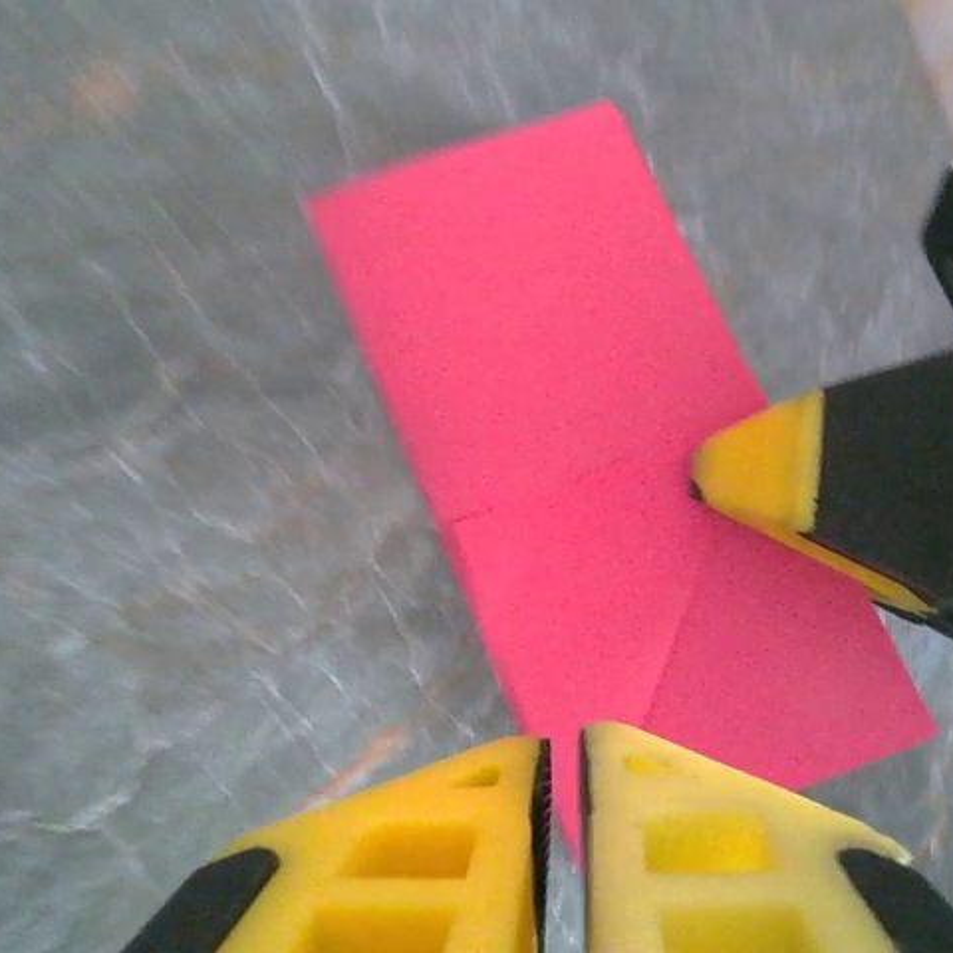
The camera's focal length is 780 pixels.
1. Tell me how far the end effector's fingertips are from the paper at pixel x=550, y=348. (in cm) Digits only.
14.2
